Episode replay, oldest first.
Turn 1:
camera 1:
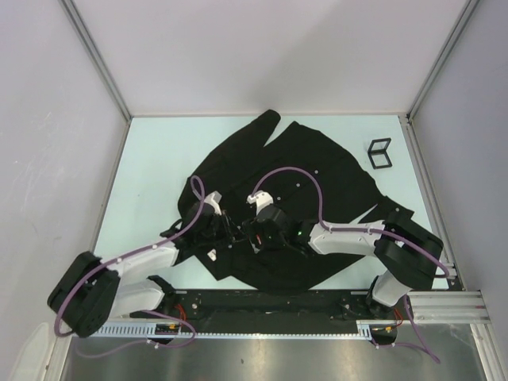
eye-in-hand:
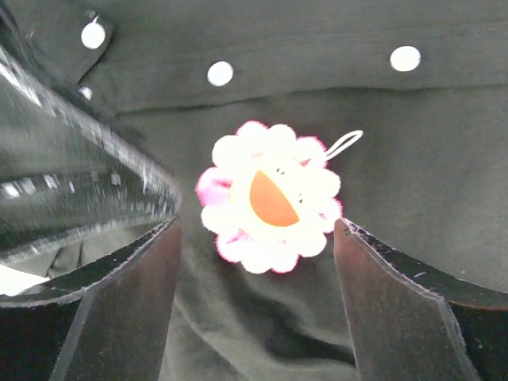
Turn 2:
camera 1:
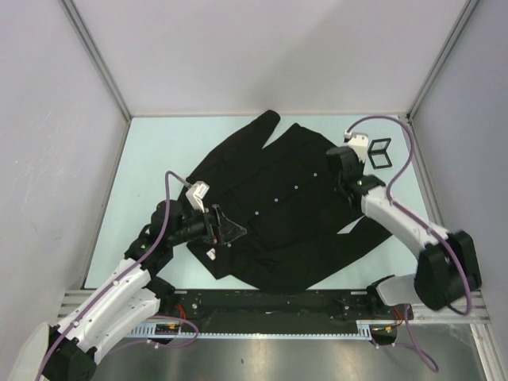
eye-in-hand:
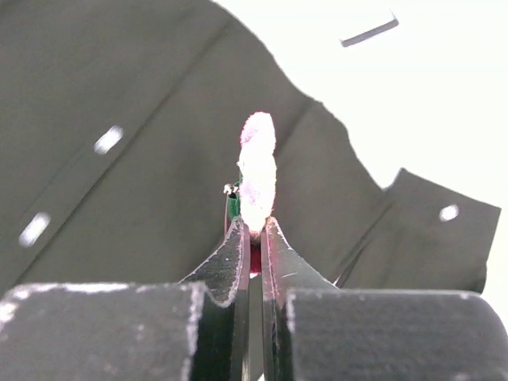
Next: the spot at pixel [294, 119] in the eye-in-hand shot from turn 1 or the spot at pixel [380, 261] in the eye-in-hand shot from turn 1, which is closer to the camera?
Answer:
The spot at pixel [380, 261] in the eye-in-hand shot from turn 1
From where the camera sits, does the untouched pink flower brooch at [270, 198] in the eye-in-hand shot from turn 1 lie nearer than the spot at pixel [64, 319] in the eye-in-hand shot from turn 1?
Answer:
No
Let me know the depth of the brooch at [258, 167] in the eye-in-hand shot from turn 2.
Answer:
0.123 m
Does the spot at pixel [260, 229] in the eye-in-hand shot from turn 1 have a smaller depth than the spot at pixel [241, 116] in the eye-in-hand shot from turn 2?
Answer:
Yes
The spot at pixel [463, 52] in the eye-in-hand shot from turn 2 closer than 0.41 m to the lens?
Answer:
Yes
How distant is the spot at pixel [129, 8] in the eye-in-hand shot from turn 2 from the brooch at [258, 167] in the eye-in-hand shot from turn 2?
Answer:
0.243 m
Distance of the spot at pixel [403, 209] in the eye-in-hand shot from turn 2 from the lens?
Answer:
0.298 m
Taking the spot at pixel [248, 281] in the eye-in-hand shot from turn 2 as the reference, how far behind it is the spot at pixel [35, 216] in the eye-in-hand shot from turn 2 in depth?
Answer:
0.184 m
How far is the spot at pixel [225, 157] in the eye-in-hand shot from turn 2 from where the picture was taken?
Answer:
0.286 m
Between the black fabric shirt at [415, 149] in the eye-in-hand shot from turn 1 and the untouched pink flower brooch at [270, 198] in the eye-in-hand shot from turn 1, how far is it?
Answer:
0.075 m
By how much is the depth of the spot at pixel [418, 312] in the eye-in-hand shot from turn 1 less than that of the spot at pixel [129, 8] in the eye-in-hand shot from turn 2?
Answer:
0.219 m
